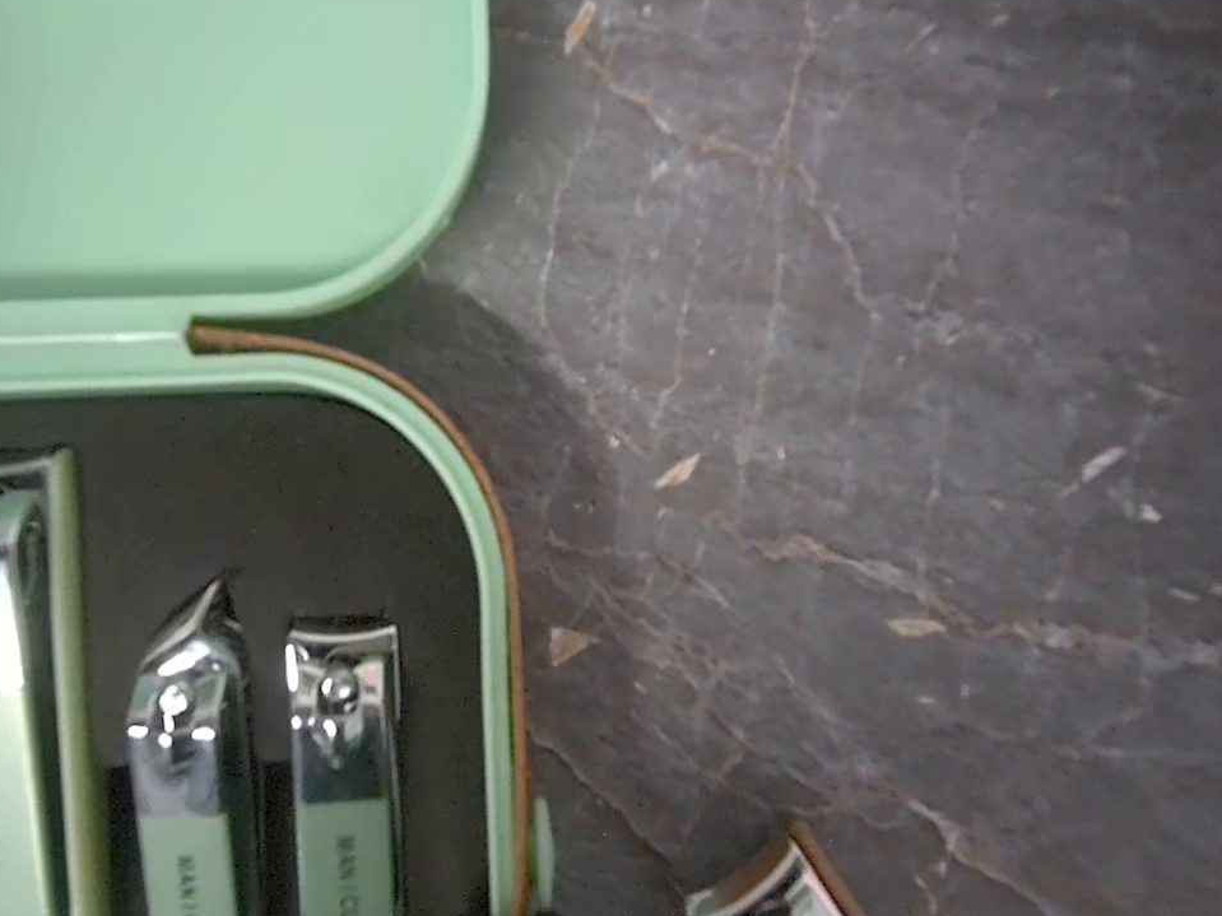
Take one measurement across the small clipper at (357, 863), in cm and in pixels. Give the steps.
Real span ~ 1.1 cm
Opposite edges: (299, 867), (397, 862)
Span in pixels = sqrt((397 - 299)**2 + (867 - 862)**2) = 98 px
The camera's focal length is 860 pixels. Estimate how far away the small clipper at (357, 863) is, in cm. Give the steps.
Distance from the camera = focal length * real span / span in pixels = 860 * 1.1 / 98 = 9.7 cm
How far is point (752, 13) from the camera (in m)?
0.108
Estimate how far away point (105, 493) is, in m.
0.096
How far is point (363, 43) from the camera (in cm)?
10.3
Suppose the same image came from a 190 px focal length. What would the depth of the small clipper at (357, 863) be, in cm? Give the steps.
Distance from the camera = focal length * real span / span in pixels = 190 * 1.1 / 98 = 2.1 cm
